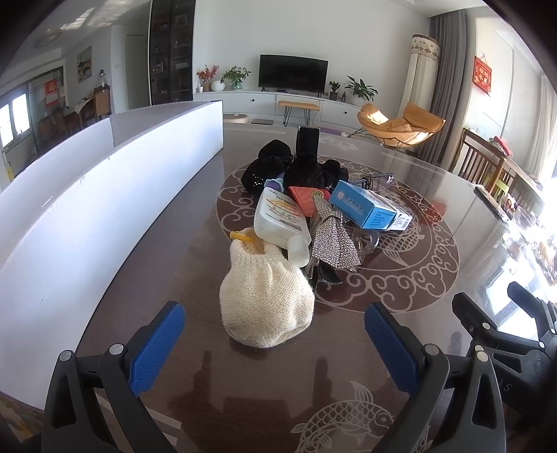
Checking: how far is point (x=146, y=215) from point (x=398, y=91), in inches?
125.9 inches.
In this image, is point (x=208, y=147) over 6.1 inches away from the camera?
Yes.
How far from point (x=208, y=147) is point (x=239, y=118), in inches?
95.3 inches.
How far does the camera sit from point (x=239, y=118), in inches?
90.9 inches.
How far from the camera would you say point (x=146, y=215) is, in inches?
8.1 inches.
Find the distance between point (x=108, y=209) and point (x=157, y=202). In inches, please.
3.3 inches.
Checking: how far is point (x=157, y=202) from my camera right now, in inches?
8.8 inches.
